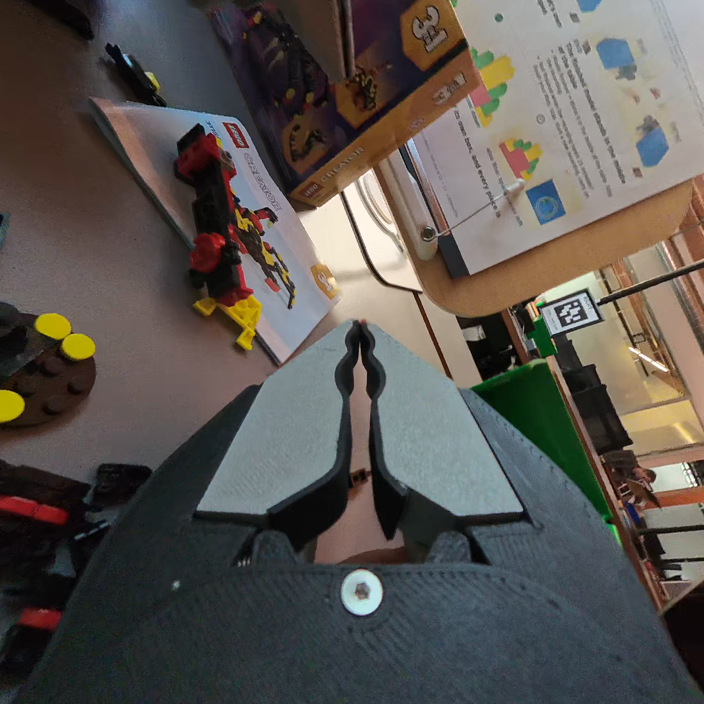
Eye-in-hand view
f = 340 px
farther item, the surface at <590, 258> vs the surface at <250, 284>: surface at <590, 258>
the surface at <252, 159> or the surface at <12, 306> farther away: surface at <252, 159>
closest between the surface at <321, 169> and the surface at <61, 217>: surface at <61, 217>
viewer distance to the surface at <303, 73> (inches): 9.0
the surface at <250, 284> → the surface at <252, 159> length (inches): 3.9
